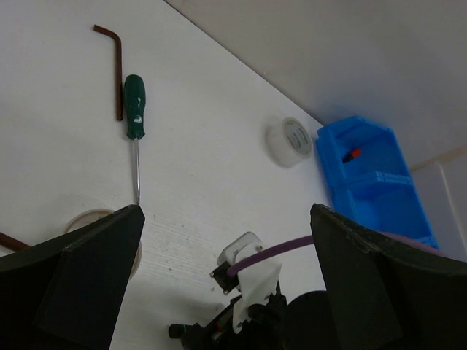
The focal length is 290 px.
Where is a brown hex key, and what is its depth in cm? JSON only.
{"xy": [119, 78], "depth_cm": 42.2}
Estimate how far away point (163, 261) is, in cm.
37.0
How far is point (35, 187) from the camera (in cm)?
31.0
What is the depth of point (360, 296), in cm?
9.2
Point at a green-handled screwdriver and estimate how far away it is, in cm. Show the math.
Location: (133, 89)
Edge pixels: (134, 74), (134, 189)
Size in pixels = 189 - 74 = 115 px
Real size: about 16.8 cm
Distance = focal length * real size / size in pixels = 290 * 16.8 / 115 = 42.4 cm
